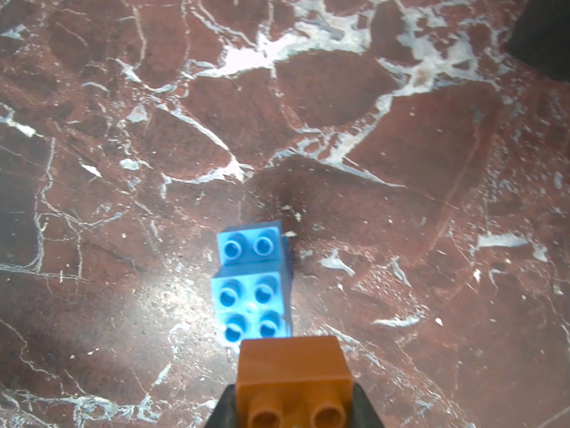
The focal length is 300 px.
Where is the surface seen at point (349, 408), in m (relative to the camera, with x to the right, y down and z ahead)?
(0.018, 0.049, 0.079)

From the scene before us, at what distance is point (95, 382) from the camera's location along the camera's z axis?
0.23 metres

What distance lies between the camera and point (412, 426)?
222 mm

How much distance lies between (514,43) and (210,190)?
0.21 metres

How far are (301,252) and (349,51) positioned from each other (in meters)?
0.13

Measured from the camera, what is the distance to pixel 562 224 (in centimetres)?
19.8

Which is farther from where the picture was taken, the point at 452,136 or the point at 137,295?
the point at 137,295

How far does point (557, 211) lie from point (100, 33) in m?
0.32

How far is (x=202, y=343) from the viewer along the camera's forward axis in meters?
0.22

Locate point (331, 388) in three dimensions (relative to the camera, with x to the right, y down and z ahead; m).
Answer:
(0.012, 0.043, 0.077)

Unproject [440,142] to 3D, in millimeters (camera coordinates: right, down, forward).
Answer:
(102, -43, 196)

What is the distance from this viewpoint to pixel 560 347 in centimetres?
20.8

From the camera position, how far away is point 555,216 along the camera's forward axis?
0.20 meters

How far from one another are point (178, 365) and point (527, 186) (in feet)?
0.91

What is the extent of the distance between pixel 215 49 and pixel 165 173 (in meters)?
0.08

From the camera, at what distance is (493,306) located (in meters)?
0.21

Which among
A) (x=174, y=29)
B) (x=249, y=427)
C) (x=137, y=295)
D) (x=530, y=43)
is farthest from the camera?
(x=137, y=295)

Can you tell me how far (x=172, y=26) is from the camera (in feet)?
0.65

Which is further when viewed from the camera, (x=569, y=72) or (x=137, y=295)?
(x=137, y=295)

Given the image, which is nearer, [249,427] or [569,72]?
[249,427]

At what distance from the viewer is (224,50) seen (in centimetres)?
19.8

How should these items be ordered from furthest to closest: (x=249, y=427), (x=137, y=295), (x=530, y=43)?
(x=137, y=295), (x=530, y=43), (x=249, y=427)

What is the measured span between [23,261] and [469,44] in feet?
1.11
